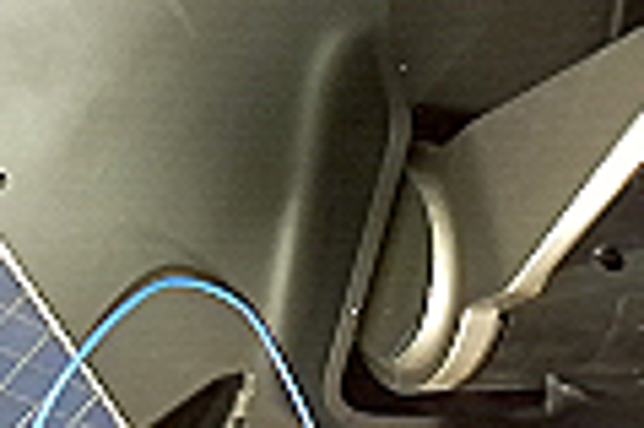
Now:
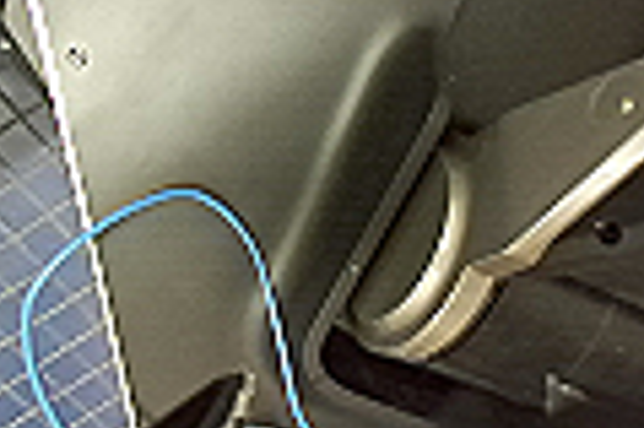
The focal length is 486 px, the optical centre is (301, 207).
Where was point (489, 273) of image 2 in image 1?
[492, 309]
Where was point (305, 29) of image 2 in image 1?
[233, 71]
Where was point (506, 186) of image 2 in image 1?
[490, 214]
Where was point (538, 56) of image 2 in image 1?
[490, 15]
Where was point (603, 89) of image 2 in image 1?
[576, 84]
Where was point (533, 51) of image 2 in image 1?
[483, 11]
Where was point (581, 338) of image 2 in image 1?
[600, 330]
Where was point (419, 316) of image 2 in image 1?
[431, 360]
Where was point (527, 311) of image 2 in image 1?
[540, 325]
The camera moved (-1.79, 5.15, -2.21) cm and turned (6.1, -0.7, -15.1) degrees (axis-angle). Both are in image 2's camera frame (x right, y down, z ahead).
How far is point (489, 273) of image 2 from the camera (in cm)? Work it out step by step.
In image 1: (492, 309)
Lens distortion: small
Without the rotation = (492, 309) rotated by (-6.1, 0.7, 15.1) degrees = (464, 414)
Parallax in y = 414 - 273 = 141 px
Pixels from centre = 414 - 207 = 207 px
Depth = (focal length · move down - pixels from centre · move ahead) / parallax = (486 · 5.15 - 207 · (-2.21)) / 141 = (2502.9 - (-457.47)) / 141 = 2960.37 / 141 = 21.0 cm
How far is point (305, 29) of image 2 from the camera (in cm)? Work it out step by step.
In image 1: (233, 71)
Lens distortion: small
Without the rotation = (233, 71) rotated by (-6.1, 0.7, 15.1) degrees = (271, 113)
Parallax in y = 113 - 29 = 84 px
Pixels from centre = 113 - 207 = -94 px
Depth = (focal length · move down - pixels from centre · move ahead) / parallax = (486 · 5.15 - (-94) · (-2.21)) / 84 = (2502.9 - 207.74) / 84 = 2295.16 / 84 = 27.3 cm
